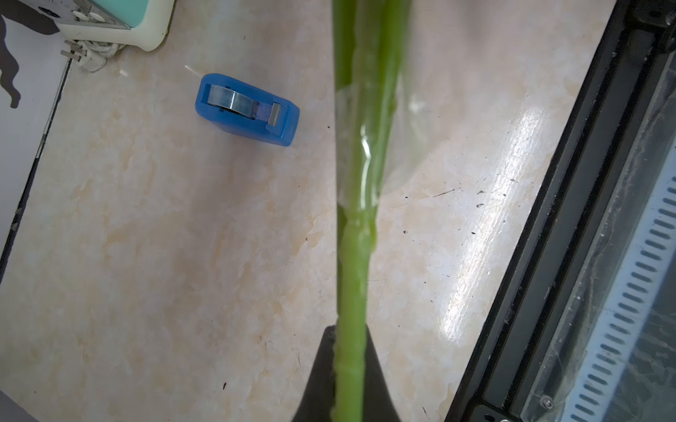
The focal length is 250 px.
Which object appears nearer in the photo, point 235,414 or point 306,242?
point 306,242

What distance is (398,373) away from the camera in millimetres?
306

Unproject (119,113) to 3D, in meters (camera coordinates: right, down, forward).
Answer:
(-0.338, -0.143, 0.384)

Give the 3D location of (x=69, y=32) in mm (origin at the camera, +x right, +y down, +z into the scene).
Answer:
(-394, -245, 359)

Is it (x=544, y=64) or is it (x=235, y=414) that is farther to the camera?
(x=235, y=414)

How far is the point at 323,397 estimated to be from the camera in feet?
0.209

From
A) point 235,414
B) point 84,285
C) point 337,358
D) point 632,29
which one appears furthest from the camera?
point 84,285

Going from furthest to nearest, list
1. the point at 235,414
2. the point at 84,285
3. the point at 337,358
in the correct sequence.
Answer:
the point at 84,285
the point at 235,414
the point at 337,358

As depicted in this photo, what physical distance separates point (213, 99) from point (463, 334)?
384 millimetres

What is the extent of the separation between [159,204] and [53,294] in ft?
0.777

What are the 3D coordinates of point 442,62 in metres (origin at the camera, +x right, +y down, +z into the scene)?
(0.126, -0.168, 0.290)

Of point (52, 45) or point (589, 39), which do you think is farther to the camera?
point (52, 45)

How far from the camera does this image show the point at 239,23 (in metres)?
0.342

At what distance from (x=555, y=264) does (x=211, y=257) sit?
425 mm

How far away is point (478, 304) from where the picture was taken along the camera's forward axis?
28.7cm

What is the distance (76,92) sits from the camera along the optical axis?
40.0 centimetres

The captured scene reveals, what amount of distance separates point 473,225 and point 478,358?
143mm

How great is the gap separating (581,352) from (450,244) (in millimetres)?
166

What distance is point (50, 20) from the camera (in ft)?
1.276

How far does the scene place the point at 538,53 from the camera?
269mm

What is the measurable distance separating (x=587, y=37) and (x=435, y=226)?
0.254 meters

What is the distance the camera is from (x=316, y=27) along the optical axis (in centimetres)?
32.0

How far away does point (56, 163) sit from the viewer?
1.342 feet
